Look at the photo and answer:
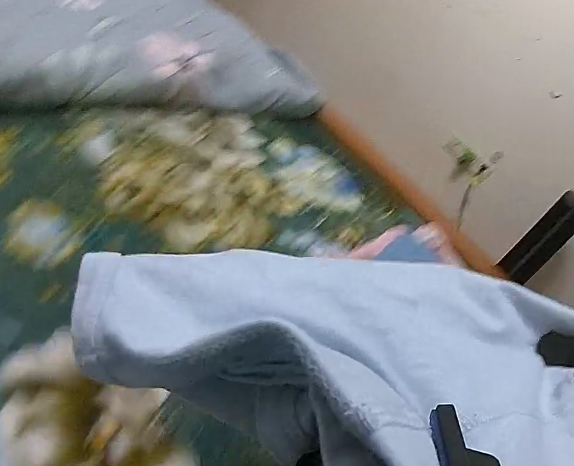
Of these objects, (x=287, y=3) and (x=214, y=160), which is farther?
(x=287, y=3)

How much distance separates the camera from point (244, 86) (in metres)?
0.783

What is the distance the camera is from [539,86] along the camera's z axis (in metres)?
1.601

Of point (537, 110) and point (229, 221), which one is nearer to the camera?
point (229, 221)

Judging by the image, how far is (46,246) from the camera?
366 mm

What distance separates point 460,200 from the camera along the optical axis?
1.889 metres

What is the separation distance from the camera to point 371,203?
0.793 metres

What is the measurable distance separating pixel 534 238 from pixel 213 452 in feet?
5.051

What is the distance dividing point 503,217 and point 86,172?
5.847 ft

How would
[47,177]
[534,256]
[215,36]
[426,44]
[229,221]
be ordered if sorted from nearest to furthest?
[47,177], [229,221], [215,36], [534,256], [426,44]

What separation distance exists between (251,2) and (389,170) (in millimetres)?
2010

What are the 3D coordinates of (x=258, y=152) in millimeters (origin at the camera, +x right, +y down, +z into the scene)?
(-50, -135, 721)

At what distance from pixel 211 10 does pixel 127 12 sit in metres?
0.379

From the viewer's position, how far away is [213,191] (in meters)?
0.567

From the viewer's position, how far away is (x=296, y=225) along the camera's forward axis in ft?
1.992

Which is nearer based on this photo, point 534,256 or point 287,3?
point 534,256

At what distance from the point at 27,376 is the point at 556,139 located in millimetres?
1961

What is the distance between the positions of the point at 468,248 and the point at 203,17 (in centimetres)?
82.1

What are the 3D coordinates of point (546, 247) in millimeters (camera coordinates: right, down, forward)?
(975, 31, 1433)

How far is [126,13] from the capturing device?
0.681 metres

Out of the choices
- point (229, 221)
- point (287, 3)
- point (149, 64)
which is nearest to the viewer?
point (229, 221)

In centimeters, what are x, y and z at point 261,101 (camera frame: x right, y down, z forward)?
(-5.7, -25.4, 81.5)

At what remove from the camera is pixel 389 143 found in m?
2.058
